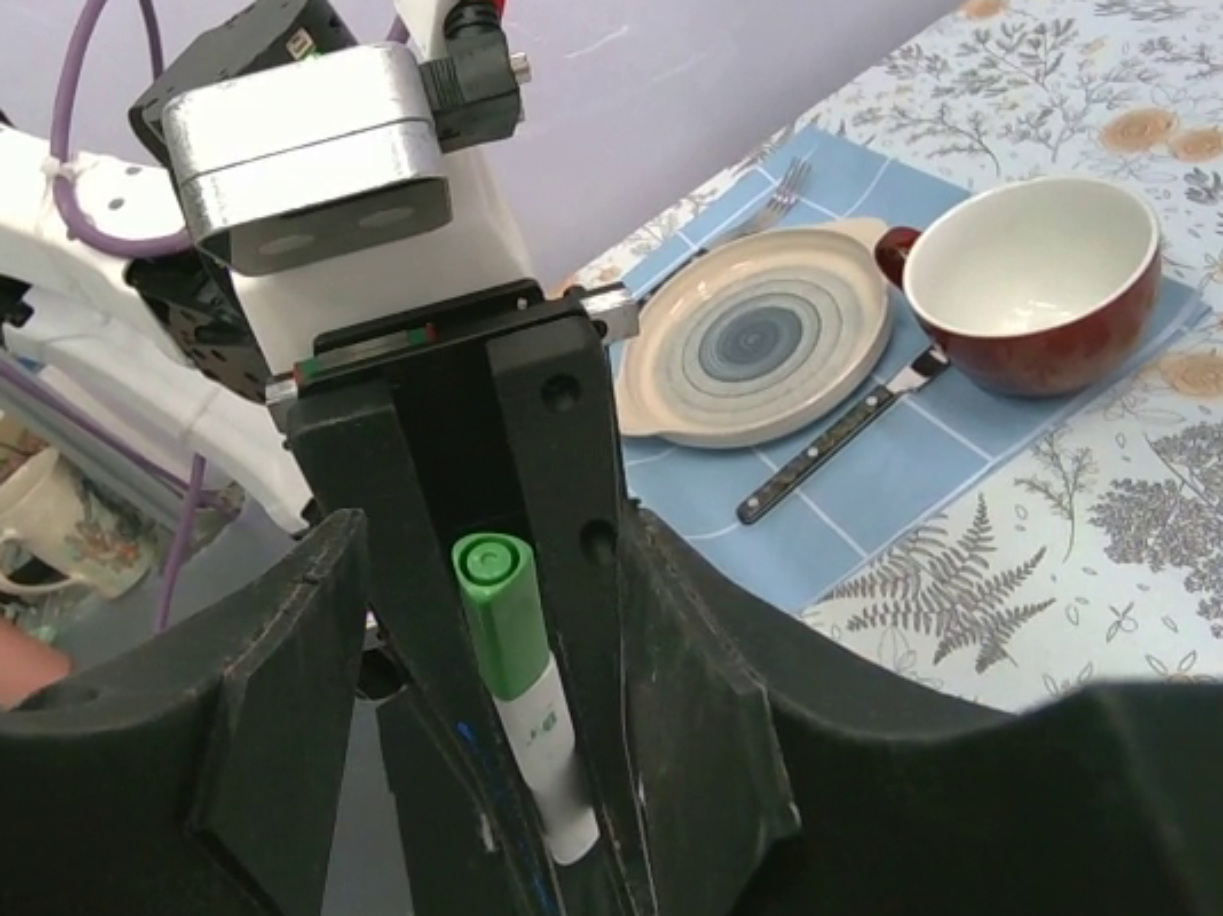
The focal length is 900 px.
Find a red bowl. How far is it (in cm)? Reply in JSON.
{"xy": [1034, 280], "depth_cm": 48.1}
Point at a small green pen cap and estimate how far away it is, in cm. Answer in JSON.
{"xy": [493, 566], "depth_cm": 13.4}
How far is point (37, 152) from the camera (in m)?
0.375
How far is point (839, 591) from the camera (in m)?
0.472
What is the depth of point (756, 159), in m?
0.759
